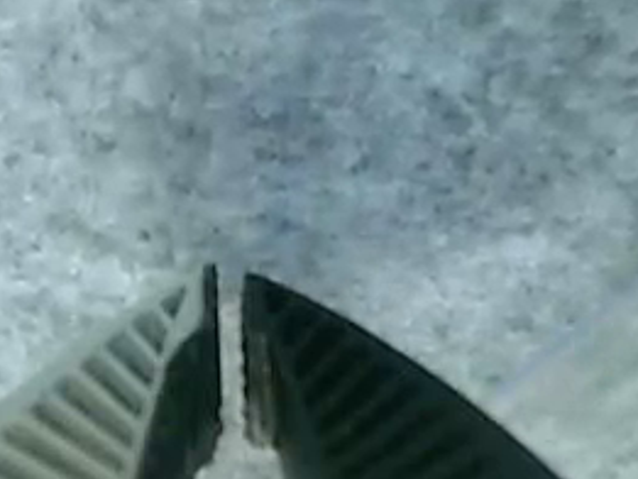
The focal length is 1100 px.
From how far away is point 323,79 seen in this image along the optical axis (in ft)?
0.357

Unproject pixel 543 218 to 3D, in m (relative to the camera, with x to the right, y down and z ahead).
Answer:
(0.025, -0.002, 0.124)

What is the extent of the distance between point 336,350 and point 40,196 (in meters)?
0.035

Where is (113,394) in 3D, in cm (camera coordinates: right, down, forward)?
(-1.9, 1.4, 10.2)

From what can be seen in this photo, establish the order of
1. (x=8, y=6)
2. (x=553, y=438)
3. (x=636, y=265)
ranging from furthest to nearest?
(x=553, y=438)
(x=636, y=265)
(x=8, y=6)

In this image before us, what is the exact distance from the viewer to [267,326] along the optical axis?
0.370 feet

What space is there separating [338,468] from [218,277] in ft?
0.118

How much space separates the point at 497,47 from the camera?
10.8 centimetres

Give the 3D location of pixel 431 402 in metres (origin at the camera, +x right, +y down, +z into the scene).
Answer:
(0.010, 0.014, 0.101)

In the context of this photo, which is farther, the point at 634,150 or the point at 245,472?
the point at 245,472

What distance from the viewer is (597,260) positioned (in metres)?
0.129

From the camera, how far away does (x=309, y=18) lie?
0.341 ft

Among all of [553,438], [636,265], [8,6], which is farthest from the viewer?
[553,438]

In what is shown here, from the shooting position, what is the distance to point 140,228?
4.70 inches

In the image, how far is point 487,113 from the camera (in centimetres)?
11.4

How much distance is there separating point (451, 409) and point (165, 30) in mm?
44

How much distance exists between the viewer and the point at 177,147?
113 mm

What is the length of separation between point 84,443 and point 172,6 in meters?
0.040

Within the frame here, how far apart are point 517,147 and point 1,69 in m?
0.053

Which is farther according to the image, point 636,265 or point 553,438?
point 553,438

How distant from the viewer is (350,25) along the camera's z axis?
10.5 cm

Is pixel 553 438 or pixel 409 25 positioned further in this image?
pixel 553 438
